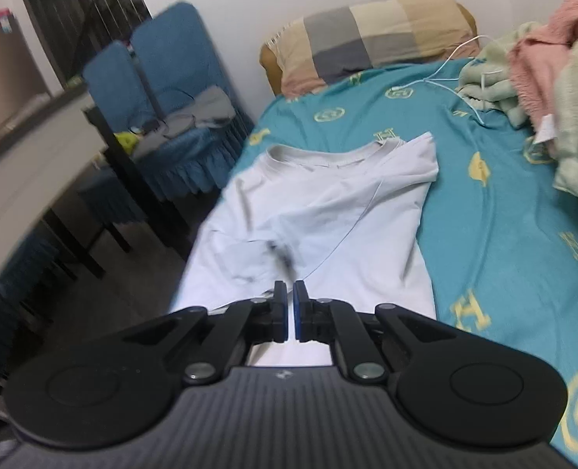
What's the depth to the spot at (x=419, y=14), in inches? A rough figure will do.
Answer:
Approx. 26 inches.
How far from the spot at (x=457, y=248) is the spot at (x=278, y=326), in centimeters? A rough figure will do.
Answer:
Approx. 26 centimeters.
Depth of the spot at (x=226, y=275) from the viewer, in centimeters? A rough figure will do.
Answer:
Approx. 35 centimeters.
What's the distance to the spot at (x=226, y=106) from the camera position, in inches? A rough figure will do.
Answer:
Approx. 39 inches.
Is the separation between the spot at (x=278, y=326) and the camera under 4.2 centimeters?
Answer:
Nope.
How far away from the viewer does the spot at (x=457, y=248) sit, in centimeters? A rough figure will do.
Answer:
Approx. 28 centimeters.
